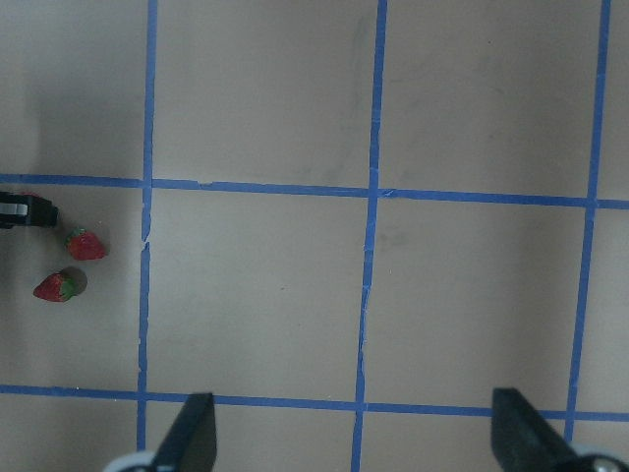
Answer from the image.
Operator: In the actual world, the spot at (31, 62) is how far from the spot at (24, 448) (inches)? Answer in JSON.
Robot: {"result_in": 16.7}
Operator: If I'm looking through this camera, how far away is the spot at (531, 342) (inches)? Answer in JSON.
Robot: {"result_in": 19.7}
Operator: What is the depth value of the spot at (538, 363) (inches)? Answer in JSON.
Robot: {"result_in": 19.8}
Operator: distance from camera to the spot at (31, 62) (inches)? Answer in JSON.
Robot: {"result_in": 18.9}
Operator: Q: distance between the spot at (538, 363) and the spot at (85, 286) (inches)? Answer in JSON.
Robot: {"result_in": 19.8}
Operator: Work out how far the spot at (530, 249) is from the camera's viewpoint. Give it in inches. Answer in JSON.
Robot: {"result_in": 19.5}
Operator: Straight-line distance, the spot at (530, 249) to the spot at (531, 342) (inches)? Answer in JSON.
Robot: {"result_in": 4.1}
